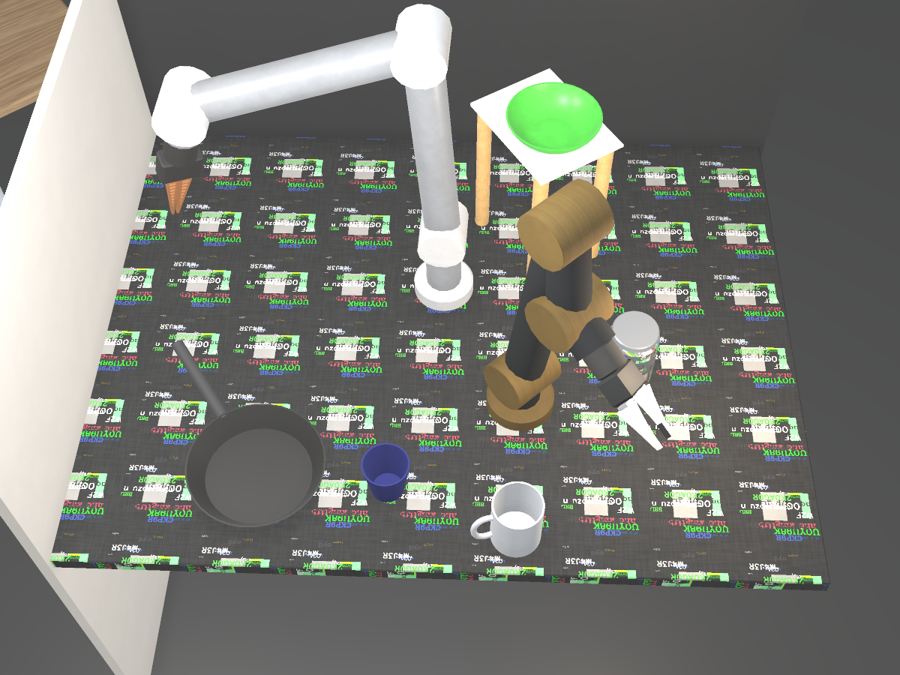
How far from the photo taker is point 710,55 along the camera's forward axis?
225.9 centimetres

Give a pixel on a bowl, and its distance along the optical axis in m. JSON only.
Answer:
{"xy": [554, 117], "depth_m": 2.064}

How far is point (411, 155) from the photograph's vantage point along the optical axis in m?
2.449

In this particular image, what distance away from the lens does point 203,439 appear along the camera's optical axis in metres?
2.014

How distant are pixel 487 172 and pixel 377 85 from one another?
327 mm

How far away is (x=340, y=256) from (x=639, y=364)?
64.4 centimetres

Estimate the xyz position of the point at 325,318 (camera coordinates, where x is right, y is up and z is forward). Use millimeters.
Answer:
(-237, 36, 2206)

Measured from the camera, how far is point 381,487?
191.2 cm

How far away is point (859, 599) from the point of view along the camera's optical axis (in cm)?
264.3

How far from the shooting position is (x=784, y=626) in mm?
2607

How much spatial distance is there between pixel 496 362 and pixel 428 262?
0.252 m

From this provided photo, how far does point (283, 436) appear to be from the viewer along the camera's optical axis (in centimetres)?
205.3

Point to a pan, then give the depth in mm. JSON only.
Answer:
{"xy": [250, 459], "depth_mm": 2026}

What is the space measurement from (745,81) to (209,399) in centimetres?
121.8

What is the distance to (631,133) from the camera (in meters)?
2.438

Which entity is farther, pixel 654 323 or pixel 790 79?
pixel 790 79

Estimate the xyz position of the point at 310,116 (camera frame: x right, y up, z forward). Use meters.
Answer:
(-0.294, 0.464, 2.431)

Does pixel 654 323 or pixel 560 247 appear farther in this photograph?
pixel 654 323

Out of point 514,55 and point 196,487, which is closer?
point 196,487
